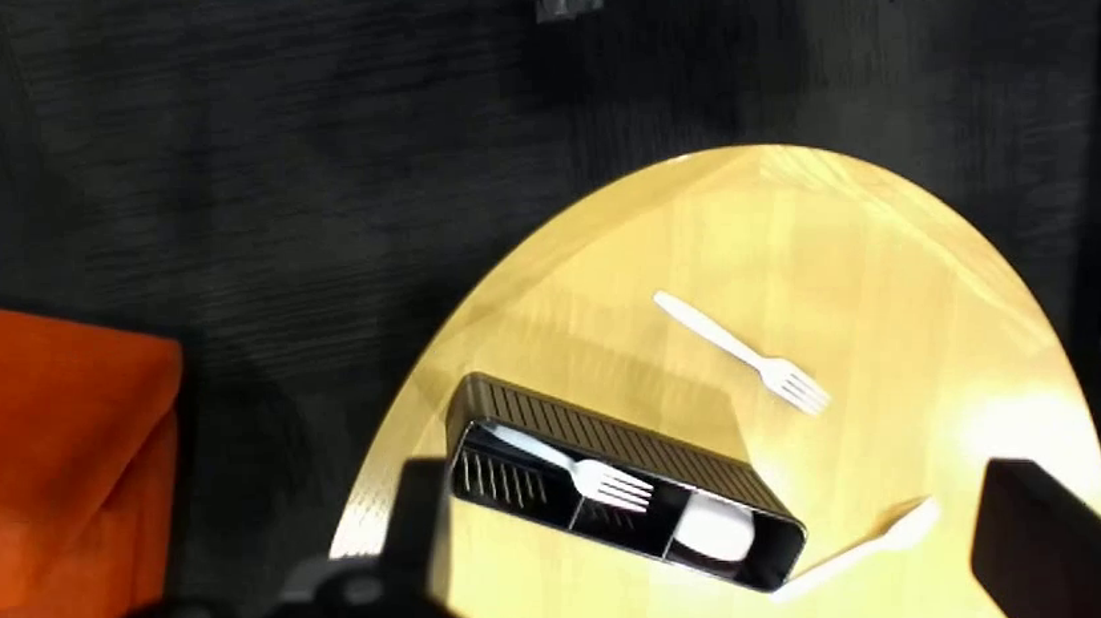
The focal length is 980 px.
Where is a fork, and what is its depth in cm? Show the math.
Position in the image: (787, 380)
Opposite edges: (658, 291), (825, 407)
Size in pixels = sqrt((825 - 658)^2 + (407 - 291)^2) = 203 px
Real size: about 16.6 cm
Distance from the camera = focal length * real size / size in pixels = 980 * 16.6 / 203 = 80.1 cm
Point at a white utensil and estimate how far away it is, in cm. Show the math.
Position in the image: (918, 520)
Opposite edges: (787, 600), (939, 510)
Size in pixels = sqrt((939 - 787)^2 + (600 - 510)^2) = 177 px
Real size: about 14.6 cm
Distance from the camera = focal length * real size / size in pixels = 980 * 14.6 / 177 = 80.8 cm
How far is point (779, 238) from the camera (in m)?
0.729
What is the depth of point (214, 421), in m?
1.323
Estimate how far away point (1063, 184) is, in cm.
129.4
